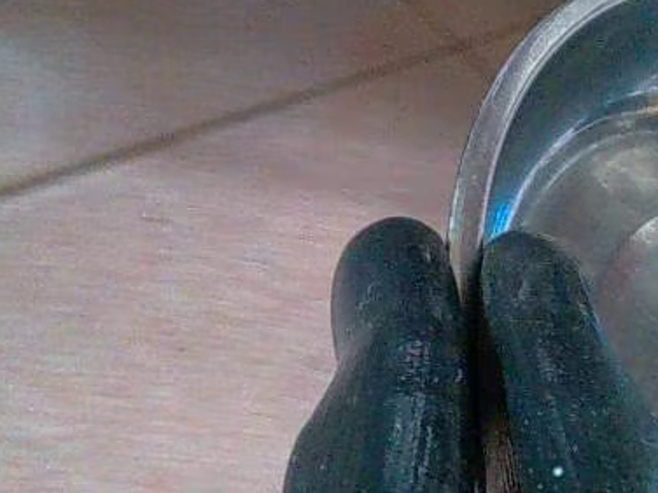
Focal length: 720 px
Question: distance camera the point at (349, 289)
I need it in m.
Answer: Looks like 0.089 m.

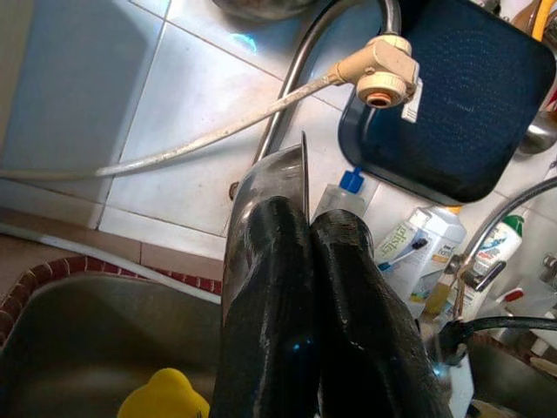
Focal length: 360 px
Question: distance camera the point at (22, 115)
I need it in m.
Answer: Looks like 0.382 m.

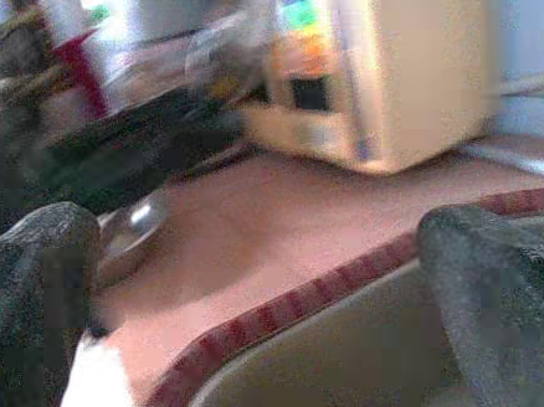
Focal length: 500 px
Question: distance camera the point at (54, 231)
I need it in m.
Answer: Looks like 0.080 m.

